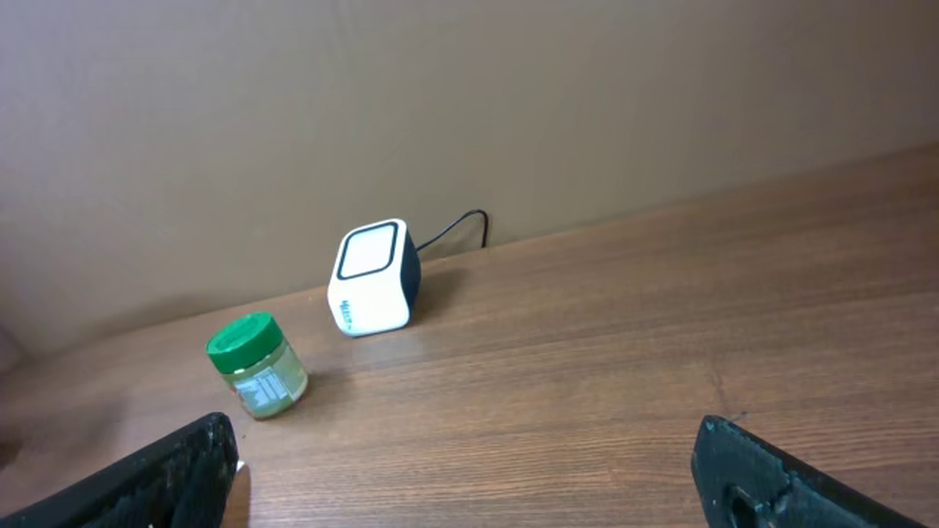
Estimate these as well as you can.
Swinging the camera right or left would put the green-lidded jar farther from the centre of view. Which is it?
right
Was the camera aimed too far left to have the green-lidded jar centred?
no
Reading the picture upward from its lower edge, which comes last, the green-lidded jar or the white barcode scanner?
the white barcode scanner
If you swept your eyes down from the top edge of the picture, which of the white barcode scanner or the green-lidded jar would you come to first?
the white barcode scanner
